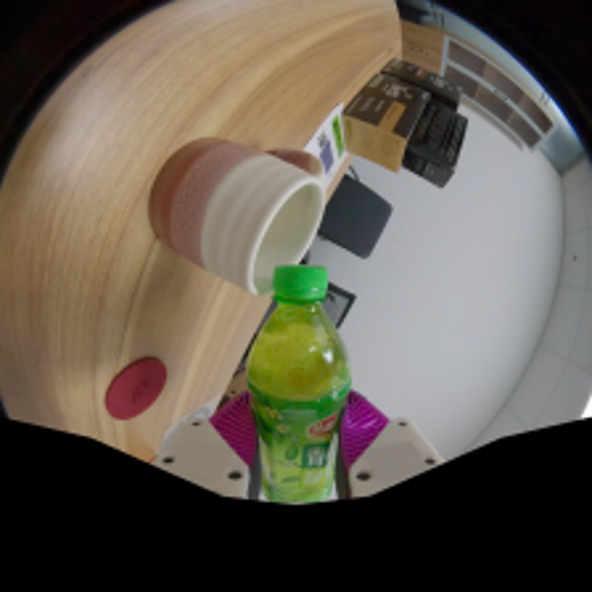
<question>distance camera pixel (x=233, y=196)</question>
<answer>9.0 cm</answer>
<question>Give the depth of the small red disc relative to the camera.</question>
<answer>16.9 cm</answer>
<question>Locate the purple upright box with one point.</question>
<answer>no purple upright box in view</answer>
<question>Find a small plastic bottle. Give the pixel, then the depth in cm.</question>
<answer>(x=299, y=384), 9.1 cm</answer>
